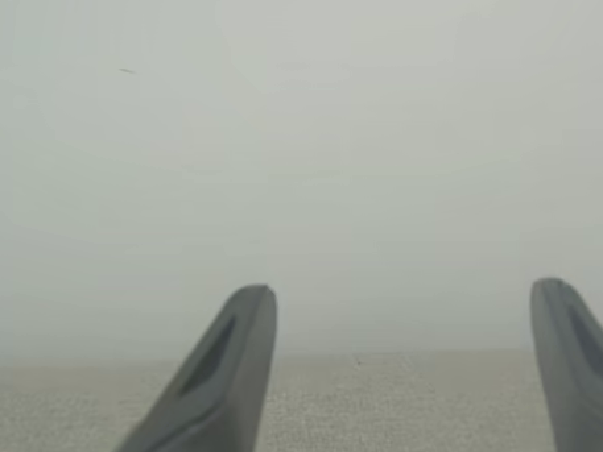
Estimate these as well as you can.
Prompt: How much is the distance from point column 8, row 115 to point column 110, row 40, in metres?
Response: 0.096 m

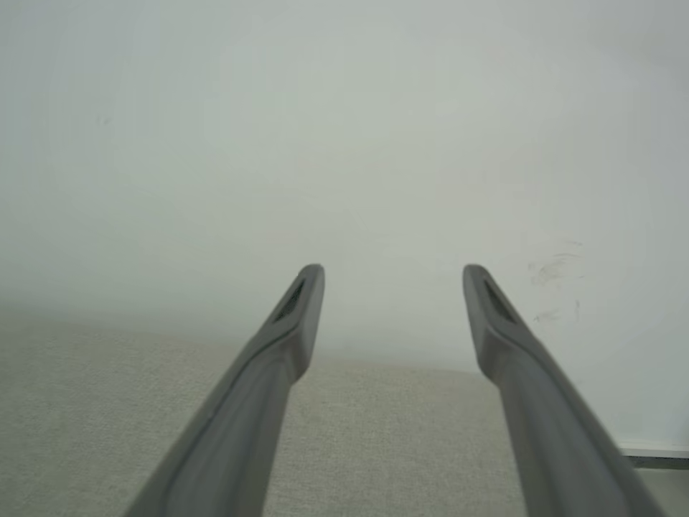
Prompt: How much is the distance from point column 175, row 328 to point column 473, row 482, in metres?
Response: 0.558 m

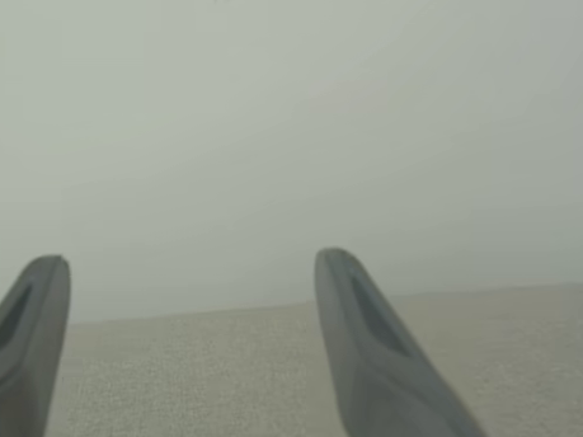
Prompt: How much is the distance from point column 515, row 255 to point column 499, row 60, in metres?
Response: 0.230 m

